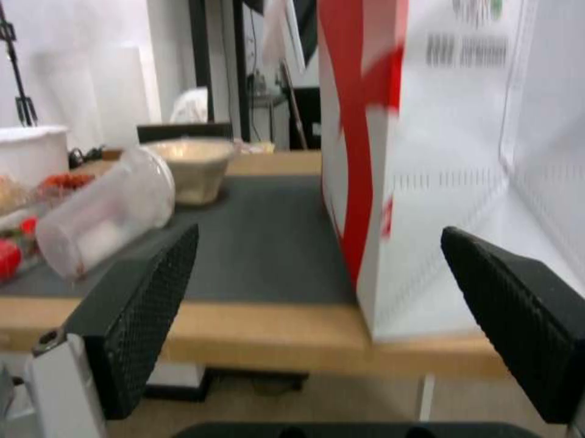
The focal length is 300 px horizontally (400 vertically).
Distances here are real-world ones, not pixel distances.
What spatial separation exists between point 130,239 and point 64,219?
0.234 feet

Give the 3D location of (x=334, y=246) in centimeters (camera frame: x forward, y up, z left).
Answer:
(32.1, -2.1, -4.6)

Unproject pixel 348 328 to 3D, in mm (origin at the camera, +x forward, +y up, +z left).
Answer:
(215, -59, -41)

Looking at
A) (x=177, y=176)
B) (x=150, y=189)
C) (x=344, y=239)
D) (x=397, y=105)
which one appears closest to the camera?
(x=397, y=105)

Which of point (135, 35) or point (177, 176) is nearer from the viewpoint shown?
point (177, 176)

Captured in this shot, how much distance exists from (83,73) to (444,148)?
0.994 m

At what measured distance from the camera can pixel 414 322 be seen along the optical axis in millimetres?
196

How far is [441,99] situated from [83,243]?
32.8 centimetres

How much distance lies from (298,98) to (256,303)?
8.544 ft

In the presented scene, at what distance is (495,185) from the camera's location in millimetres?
181

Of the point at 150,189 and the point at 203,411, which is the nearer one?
the point at 150,189

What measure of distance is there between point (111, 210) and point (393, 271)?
0.296 metres

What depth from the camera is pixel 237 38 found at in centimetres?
133.5

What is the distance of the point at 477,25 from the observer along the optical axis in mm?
158

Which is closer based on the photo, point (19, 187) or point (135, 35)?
point (19, 187)

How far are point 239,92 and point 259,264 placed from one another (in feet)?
4.033

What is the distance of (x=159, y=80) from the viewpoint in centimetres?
82.4

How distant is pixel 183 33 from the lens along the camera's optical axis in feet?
3.066

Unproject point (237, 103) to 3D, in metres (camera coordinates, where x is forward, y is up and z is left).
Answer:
(1.448, 0.433, 0.266)

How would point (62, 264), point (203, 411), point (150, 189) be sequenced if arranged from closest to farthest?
point (62, 264)
point (150, 189)
point (203, 411)

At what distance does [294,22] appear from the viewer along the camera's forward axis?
3.903ft

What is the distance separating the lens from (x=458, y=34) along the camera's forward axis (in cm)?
15.8

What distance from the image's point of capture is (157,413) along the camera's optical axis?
41.85 inches
